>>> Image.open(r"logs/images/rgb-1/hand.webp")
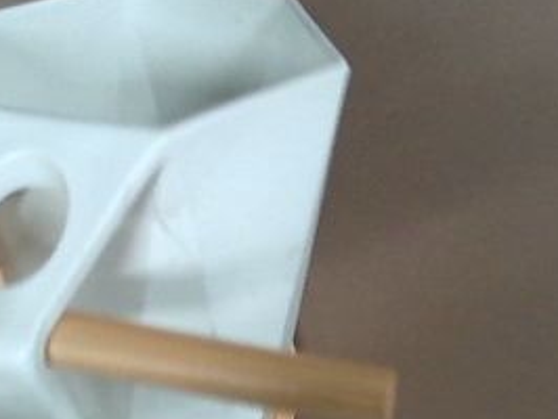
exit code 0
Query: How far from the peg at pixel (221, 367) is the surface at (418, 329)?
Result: 31cm
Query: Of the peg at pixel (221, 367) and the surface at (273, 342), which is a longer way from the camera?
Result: The surface at (273, 342)
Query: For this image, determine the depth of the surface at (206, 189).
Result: 14cm
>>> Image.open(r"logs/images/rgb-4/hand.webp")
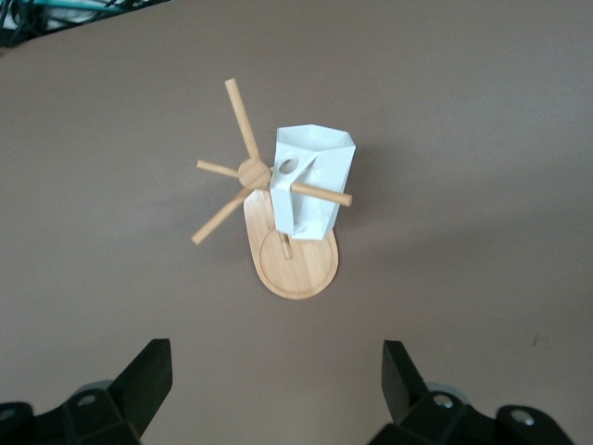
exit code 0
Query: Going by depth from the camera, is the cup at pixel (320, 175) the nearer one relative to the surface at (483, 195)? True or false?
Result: True
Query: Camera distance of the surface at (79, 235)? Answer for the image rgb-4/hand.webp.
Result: 60cm
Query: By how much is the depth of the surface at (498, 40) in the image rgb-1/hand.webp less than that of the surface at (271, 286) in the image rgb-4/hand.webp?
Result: 19cm
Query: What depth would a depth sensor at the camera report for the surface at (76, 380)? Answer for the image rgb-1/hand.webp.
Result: 13cm
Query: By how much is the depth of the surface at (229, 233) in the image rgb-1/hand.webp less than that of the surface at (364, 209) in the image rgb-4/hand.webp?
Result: 44cm
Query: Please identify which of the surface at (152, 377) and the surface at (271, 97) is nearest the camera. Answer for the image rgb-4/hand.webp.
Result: The surface at (152, 377)
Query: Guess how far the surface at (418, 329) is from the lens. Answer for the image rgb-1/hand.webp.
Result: 42cm
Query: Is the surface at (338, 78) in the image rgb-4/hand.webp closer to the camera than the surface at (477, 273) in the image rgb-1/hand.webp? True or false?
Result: False
